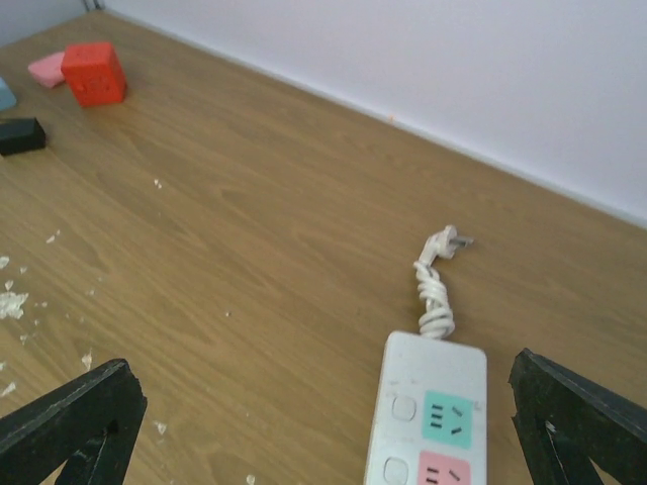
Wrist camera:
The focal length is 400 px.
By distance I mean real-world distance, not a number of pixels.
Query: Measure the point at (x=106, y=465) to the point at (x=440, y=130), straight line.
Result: ~53.3 cm
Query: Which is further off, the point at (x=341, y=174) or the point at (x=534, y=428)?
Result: The point at (x=341, y=174)
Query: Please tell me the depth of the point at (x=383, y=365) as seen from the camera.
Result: ~30.9 cm
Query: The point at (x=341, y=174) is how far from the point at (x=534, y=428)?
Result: ~41.3 cm
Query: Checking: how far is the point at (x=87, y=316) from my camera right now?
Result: ~35.8 cm
